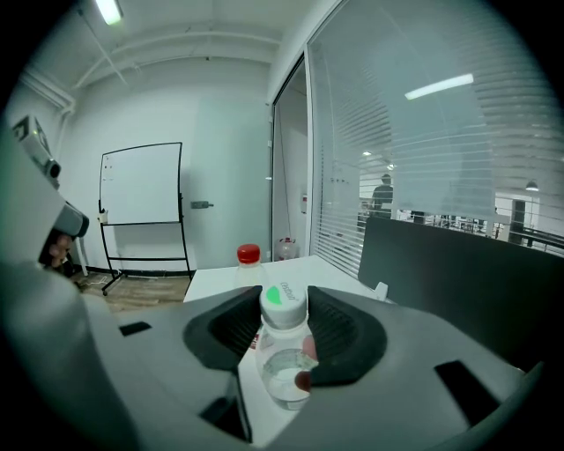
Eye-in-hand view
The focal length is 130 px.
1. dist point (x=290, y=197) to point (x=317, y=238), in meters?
1.326 metres
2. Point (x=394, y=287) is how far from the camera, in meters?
0.299 metres
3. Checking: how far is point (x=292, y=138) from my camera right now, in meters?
1.891 metres
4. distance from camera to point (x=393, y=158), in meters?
0.343 metres
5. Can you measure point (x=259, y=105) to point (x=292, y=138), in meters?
0.705 metres
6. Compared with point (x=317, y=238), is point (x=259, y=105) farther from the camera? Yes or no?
yes
